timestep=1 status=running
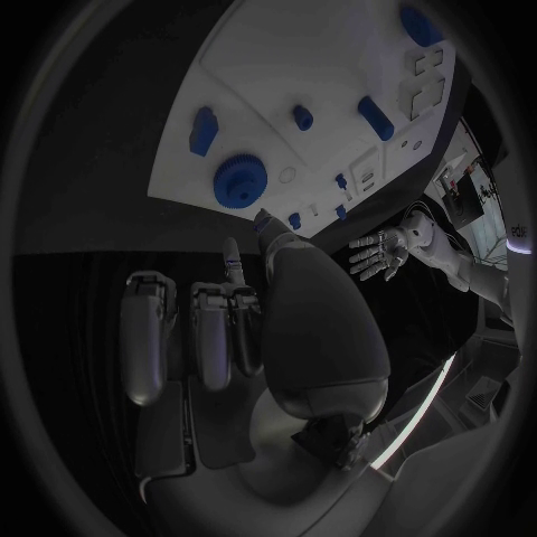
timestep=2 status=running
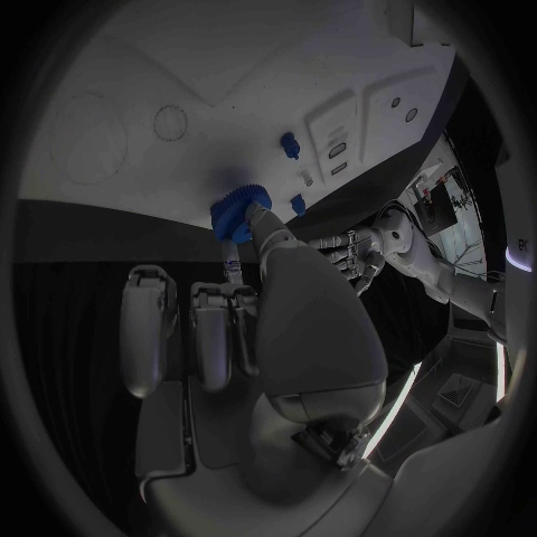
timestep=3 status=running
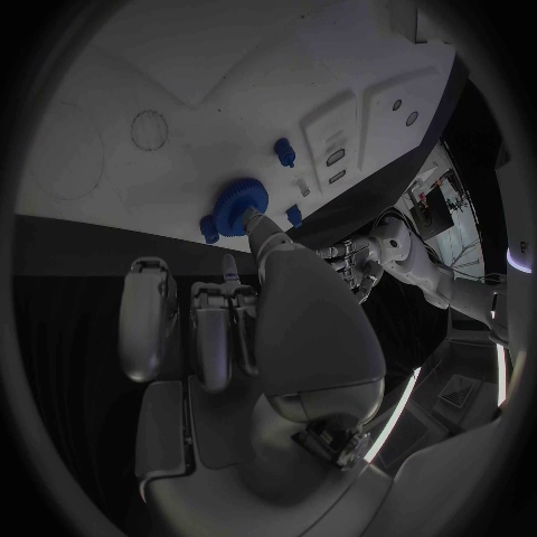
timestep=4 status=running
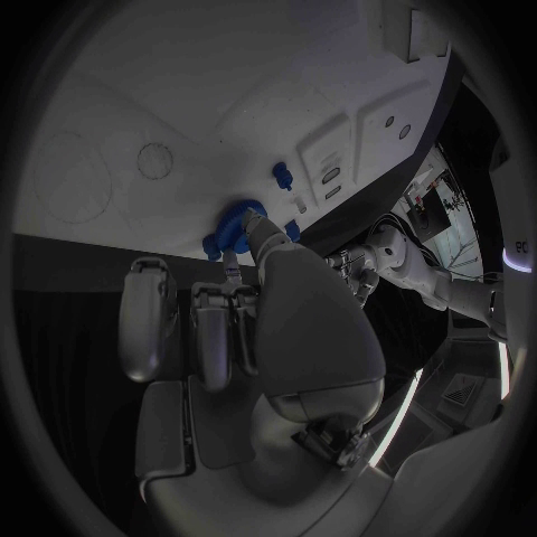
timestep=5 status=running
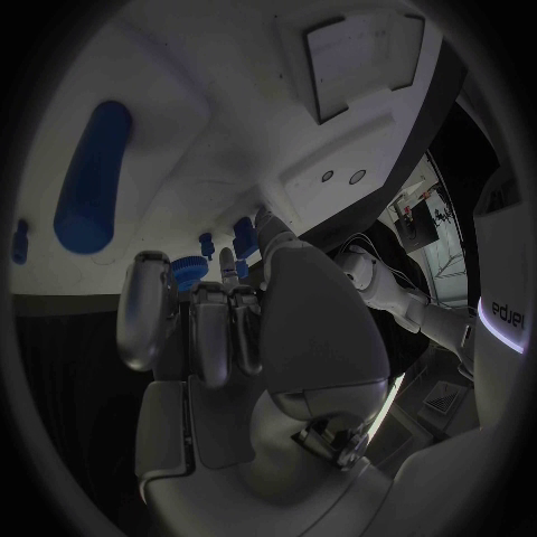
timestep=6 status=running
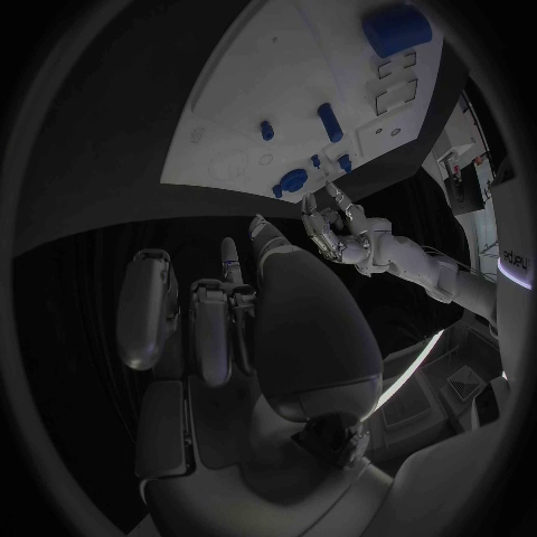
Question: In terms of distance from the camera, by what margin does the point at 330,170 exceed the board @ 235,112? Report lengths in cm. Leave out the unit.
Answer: 20.0

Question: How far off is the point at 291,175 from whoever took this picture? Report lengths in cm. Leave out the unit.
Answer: 27.7

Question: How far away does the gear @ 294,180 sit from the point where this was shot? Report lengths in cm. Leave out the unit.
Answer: 28.6

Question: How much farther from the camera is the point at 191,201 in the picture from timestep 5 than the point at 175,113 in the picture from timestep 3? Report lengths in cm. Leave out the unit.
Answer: 3.9

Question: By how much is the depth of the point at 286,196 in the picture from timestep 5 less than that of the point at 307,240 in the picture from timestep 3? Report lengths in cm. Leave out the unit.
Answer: 27.1

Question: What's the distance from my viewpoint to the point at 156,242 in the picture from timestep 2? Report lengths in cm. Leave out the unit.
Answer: 17.9

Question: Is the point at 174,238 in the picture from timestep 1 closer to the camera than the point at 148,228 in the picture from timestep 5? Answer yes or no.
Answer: no

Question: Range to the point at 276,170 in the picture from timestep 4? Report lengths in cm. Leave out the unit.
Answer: 12.4

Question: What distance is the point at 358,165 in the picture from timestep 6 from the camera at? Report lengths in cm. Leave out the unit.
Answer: 30.7

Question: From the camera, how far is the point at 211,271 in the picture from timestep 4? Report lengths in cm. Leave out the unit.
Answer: 26.4

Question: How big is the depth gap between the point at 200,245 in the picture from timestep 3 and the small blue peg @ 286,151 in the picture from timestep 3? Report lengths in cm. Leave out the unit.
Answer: 10.0

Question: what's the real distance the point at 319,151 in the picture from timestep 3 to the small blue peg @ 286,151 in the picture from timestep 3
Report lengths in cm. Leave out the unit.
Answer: 4.1

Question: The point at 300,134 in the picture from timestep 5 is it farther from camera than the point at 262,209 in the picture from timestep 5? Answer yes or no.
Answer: no

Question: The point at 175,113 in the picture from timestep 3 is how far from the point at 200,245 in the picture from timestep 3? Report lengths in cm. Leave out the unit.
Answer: 16.0

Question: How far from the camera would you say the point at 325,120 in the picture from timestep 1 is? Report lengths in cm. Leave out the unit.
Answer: 10.7

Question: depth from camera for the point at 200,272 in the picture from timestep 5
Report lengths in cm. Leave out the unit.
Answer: 18.3

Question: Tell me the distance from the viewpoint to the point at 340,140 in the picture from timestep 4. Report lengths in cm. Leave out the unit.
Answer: 11.0

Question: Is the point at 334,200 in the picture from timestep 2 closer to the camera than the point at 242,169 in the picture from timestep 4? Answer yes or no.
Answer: no

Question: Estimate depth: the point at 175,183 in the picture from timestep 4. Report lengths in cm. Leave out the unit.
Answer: 9.2

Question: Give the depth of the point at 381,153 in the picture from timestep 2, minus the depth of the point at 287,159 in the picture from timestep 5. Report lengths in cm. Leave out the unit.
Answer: 7.1

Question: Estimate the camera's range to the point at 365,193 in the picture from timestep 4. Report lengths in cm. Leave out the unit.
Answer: 25.3

